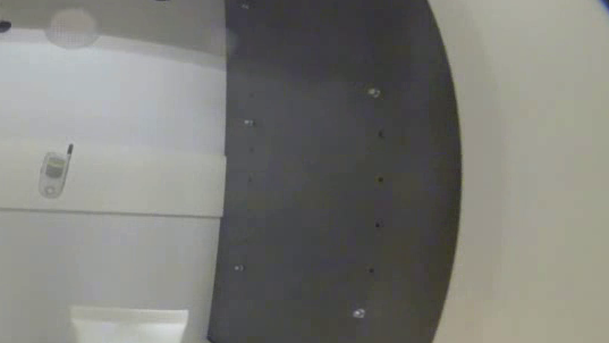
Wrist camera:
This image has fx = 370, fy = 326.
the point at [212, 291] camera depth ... 39.2 cm
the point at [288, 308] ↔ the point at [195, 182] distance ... 18.9 cm
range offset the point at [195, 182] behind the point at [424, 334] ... 19.6 cm
